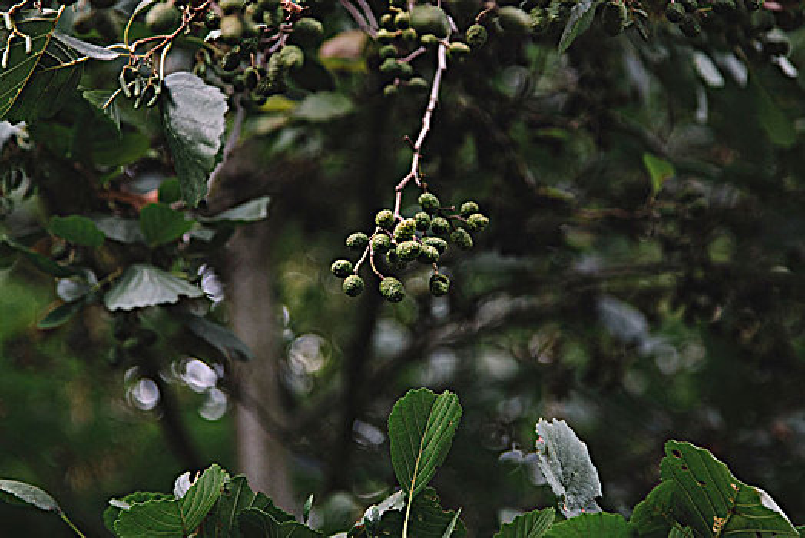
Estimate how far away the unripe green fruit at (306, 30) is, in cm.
224.9
